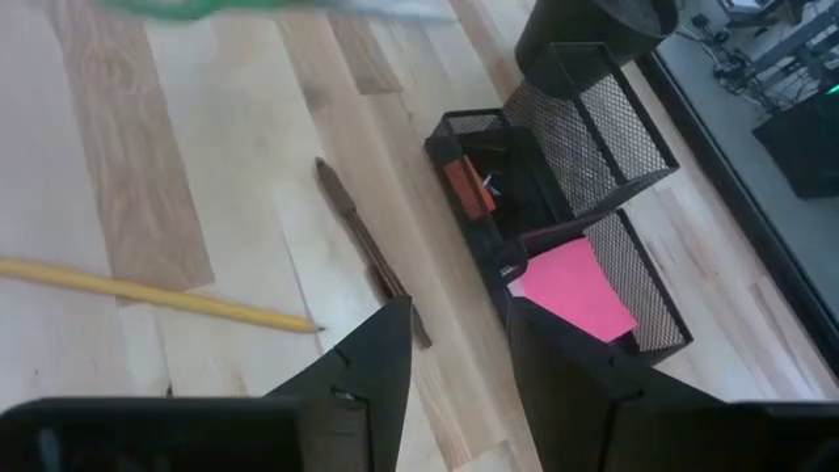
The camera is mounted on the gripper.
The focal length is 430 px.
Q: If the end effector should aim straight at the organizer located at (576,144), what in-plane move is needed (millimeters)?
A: right by 87 millimetres, then up by 17 millimetres
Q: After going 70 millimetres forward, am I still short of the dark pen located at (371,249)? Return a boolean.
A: true
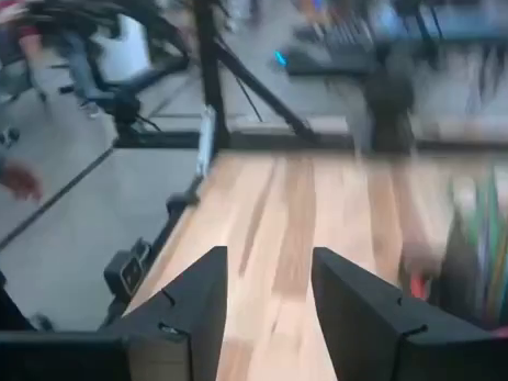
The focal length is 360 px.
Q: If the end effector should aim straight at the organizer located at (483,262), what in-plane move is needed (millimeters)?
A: right by 253 millimetres, then down by 142 millimetres
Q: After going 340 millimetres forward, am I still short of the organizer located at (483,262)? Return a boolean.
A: false
